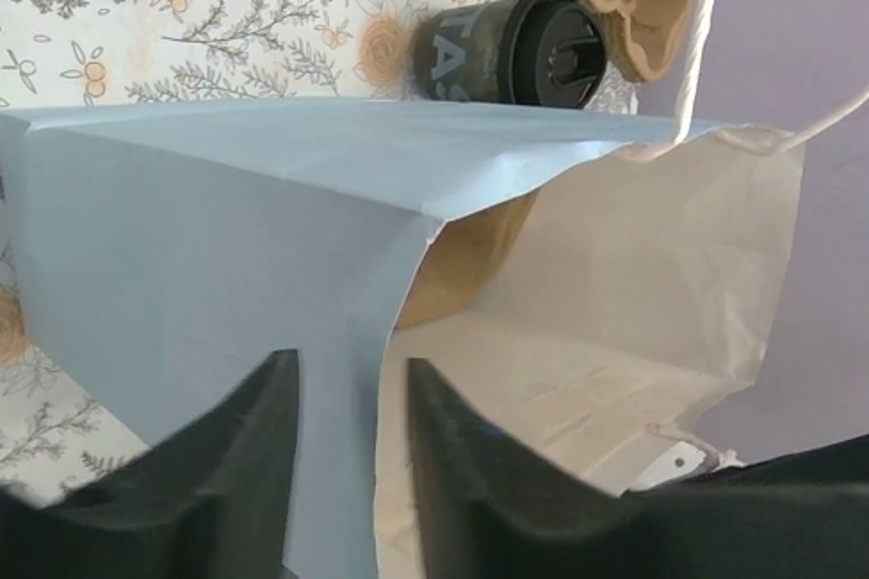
Is the gripper lined up with the light-blue paper bag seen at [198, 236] to within 0.03 metres? Return a boolean. False
To get my fingers lined up with the lid, which way and how far do I move sideways? Measure in m. 0.117 metres to the right
Quick check: fingertips to the light-blue paper bag, along the approach axis, how far? Measure in m. 0.049 metres
Would a 0.1 metres advance of the TCP along its approach vector fall short of the lid? Return a boolean. True
